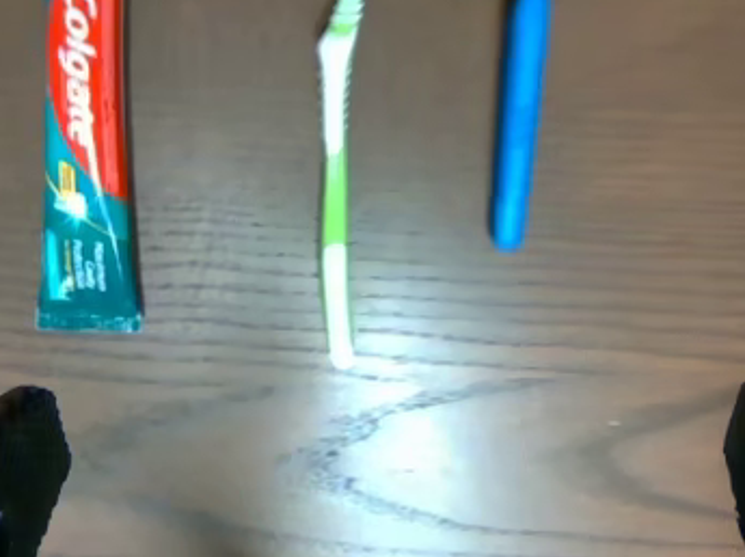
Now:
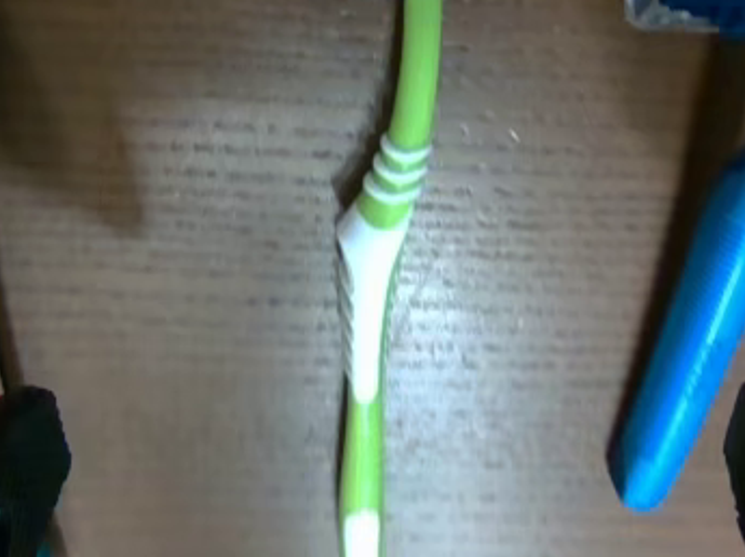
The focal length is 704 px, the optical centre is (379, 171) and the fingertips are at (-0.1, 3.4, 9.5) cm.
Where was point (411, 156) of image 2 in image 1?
out of view
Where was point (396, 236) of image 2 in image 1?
[349, 41]
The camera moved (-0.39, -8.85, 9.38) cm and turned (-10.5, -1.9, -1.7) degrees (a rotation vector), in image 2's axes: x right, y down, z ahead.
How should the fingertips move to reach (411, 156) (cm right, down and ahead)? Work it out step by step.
Match in image 1: out of view, so can't triangulate
Estimated depth ≈ 10.7 cm
Right of the camera = (x − centre x) × depth ÷ focal length = (411 − 379) × 10.7 ÷ 704 = 0.5 cm
Down from the camera = (y − centre y) × depth ÷ focal length = (156 − 171) × 10.7 ÷ 704 = -0.2 cm
From the fingertips = (right, down, depth) − fingertips = (0.5, -0.2, 10.7) − (-0.1, 3.4, 9.5) = (0.6, -3.6, 1.2) cm
Between the fingers? no
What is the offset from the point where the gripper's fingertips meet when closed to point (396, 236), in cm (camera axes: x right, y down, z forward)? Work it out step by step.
Match in image 1: (349, 41)
Lens distortion: small
With the camera's turn undone = (349, 41) rotated by (10.5, 1.9, 1.7) degrees = (378, -99)
Shift in y = -99 − 236 = -335 px
Pixels from centre = -99 − 171 = -270 px
Depth = (focal length × move down − pixels from centre × move ahead) ÷ shift = (704 × (-8.85) − (-270) × 9.38) ÷ (-335) = (-6230.4 − (-2532.6)) ÷ (-335) = -3697.8 ÷ (-335) = 11.0 cm
Right of the camera = (x − centre x) × depth ÷ focal length = (396 − 379) × 11.0 ÷ 704 = 0.3 cm
Down from the camera = (y − centre y) × depth ÷ focal length = (236 − 171) × 11.0 ÷ 704 = 1.0 cm
From the fingertips = (right, down, depth) − fingertips = (0.3, 1.0, 11.0) − (-0.1, 3.4, 9.5) = (0.4, -2.4, 1.5) cm
Between the fingers? no
